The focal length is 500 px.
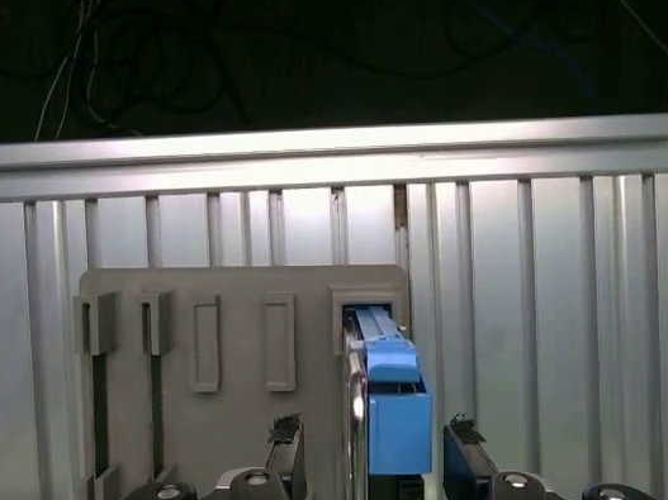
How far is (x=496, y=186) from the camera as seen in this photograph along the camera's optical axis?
32.0 centimetres

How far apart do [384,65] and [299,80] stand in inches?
7.77

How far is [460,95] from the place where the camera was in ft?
3.76

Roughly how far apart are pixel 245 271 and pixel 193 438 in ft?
0.36

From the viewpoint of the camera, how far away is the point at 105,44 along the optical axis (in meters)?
1.15

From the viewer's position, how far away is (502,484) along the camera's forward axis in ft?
0.34

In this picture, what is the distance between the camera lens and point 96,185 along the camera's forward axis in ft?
1.05

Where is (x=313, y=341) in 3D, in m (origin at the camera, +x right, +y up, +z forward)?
(-0.013, -0.057, 0.312)

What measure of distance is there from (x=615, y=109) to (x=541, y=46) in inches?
8.90

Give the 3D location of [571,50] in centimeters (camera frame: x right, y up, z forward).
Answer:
(54.6, 46.1, 114.0)

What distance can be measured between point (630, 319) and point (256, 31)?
3.442 ft

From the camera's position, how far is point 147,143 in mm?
319

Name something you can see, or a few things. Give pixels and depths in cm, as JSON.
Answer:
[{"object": "disk", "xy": [391, 423], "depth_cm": 16.3}]

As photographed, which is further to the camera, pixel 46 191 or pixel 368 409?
pixel 46 191

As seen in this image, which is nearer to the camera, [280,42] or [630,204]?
[630,204]

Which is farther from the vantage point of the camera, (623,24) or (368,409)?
(623,24)

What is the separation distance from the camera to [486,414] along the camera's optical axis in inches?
12.72

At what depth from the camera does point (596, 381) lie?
0.32m
